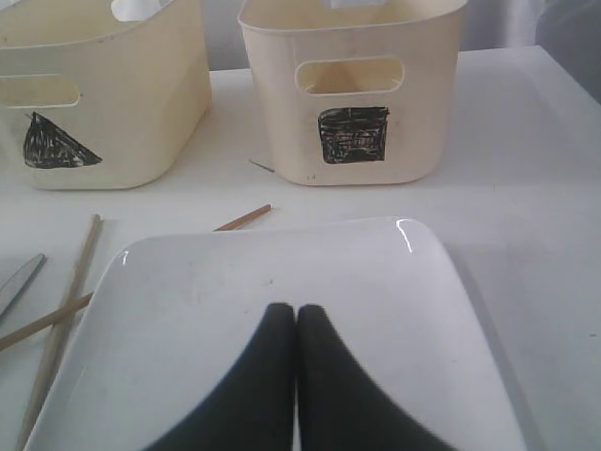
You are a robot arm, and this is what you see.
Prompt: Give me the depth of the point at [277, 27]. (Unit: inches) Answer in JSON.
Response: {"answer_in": 17.7}

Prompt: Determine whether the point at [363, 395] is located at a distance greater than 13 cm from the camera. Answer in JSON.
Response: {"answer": false}

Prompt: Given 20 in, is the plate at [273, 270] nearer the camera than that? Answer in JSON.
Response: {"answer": true}

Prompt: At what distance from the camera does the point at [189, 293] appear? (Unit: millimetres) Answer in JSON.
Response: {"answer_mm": 332}

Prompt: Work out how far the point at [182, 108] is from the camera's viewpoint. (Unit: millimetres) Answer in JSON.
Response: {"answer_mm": 481}

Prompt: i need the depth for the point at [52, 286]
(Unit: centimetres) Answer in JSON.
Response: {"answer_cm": 36.3}

